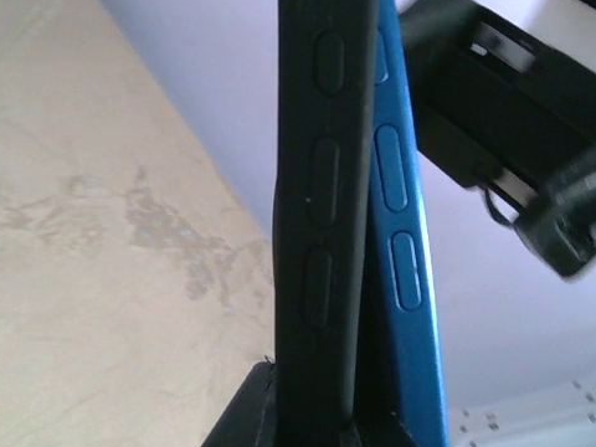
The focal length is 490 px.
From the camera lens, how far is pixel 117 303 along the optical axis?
0.455m

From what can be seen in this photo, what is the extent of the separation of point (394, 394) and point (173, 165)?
1.969 ft

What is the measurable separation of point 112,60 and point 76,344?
406 millimetres

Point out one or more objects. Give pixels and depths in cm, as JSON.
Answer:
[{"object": "black case", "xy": [319, 165], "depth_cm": 6.0}, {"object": "blue phone", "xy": [402, 229], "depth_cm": 7.2}]

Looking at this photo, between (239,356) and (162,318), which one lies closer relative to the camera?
(162,318)

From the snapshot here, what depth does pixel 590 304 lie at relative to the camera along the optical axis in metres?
0.729

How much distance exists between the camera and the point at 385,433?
64 mm

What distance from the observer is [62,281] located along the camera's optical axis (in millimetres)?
418

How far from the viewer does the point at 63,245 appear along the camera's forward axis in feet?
1.434

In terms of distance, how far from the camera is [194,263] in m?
0.576

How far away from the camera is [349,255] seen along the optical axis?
0.207 ft

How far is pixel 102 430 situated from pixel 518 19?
66.0cm

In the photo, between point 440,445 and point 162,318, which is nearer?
point 440,445

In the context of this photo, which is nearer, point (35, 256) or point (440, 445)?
point (440, 445)

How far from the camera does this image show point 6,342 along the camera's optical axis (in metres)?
0.355

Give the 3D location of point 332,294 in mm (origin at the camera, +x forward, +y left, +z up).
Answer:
(64, -5, -9)

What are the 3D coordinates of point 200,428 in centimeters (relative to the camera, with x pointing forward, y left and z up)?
(46.2, 9.2, -19.5)

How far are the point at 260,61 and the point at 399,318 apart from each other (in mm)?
708
